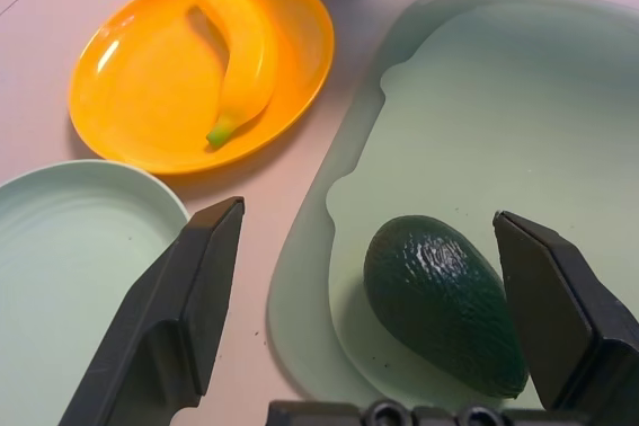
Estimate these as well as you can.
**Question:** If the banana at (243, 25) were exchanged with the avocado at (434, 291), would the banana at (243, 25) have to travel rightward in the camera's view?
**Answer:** yes

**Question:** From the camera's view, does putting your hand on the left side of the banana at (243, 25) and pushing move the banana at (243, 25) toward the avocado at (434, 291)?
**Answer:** yes

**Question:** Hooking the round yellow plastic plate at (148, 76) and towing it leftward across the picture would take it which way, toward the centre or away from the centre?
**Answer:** away from the centre

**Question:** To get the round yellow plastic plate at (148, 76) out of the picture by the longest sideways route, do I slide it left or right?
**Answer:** right

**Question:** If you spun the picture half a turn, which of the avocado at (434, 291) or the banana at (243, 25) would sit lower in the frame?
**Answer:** the banana

